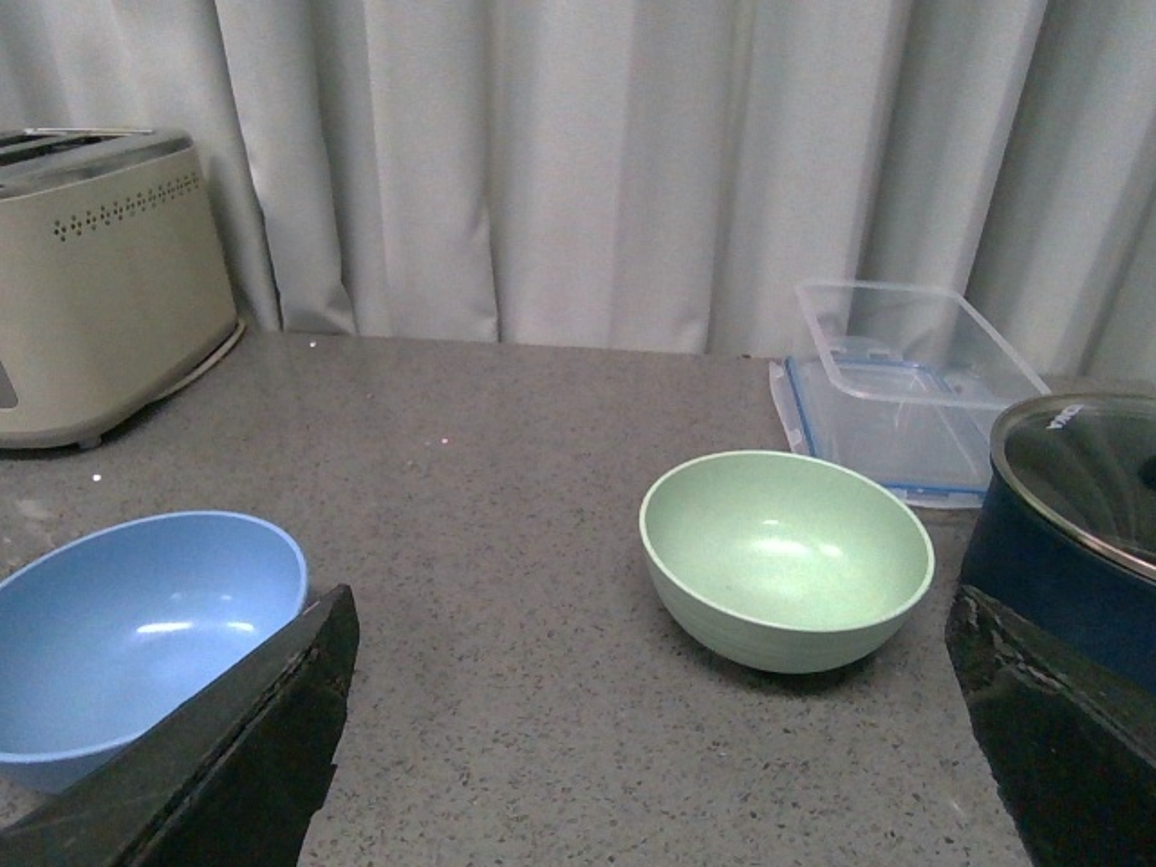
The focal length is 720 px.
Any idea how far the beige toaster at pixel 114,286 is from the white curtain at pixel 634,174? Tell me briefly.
40.3 cm
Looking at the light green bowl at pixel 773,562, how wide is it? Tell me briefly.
My estimate is 12.7 cm.
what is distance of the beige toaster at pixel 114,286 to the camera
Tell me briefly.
Roughly 51.9 cm from the viewpoint.
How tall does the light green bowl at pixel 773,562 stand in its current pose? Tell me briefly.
I'd say 5.8 cm.
